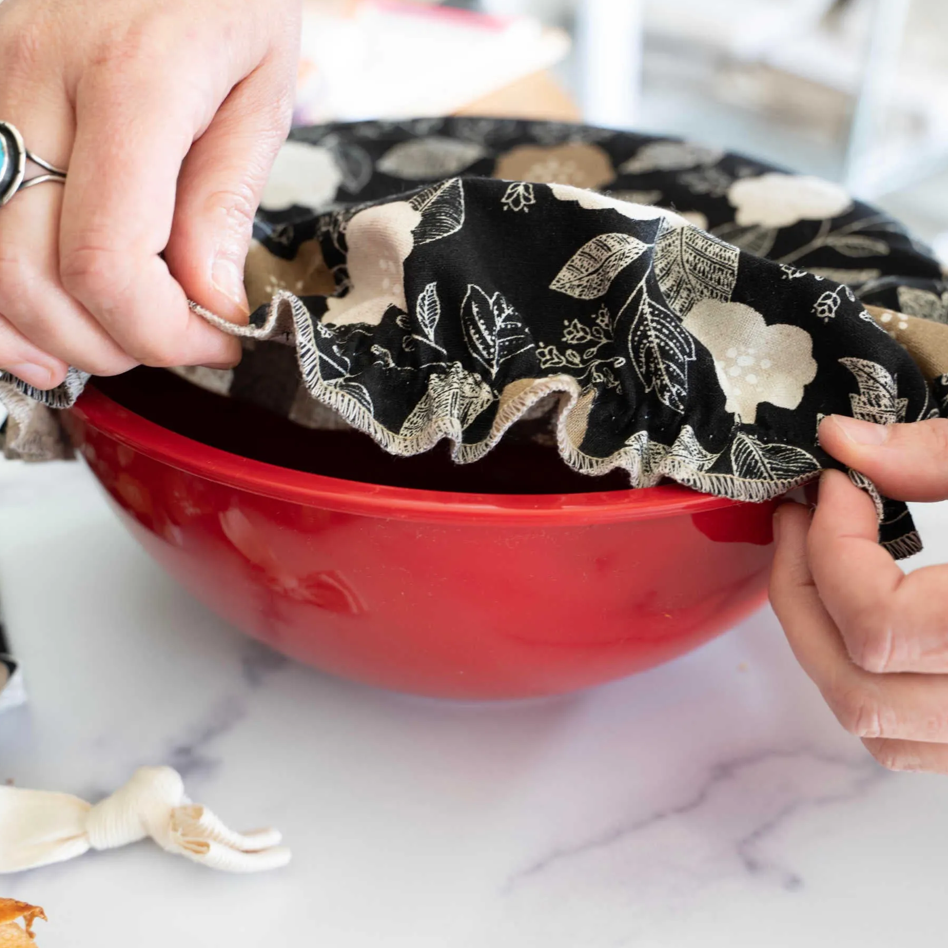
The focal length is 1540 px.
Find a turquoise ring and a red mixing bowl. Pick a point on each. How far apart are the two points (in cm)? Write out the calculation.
Turquoise ring: at (0, 167), depth ≈ 36.6 cm
Red mixing bowl: at (424, 557), depth ≈ 38.2 cm
Offset across the image ≈ 13.8 cm
Depth offset = 38.2 - 36.6 = 1.6 cm
Distance = √(offset across the image² + depth offset²) = √(13.8² + 1.6²) = 13.9 cm
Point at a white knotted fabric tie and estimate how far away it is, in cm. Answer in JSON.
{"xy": [89, 825], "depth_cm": 41.9}
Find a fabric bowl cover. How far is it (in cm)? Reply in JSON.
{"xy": [588, 304], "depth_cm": 38.5}
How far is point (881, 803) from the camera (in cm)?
43.5
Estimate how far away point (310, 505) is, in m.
0.377
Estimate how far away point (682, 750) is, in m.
0.452
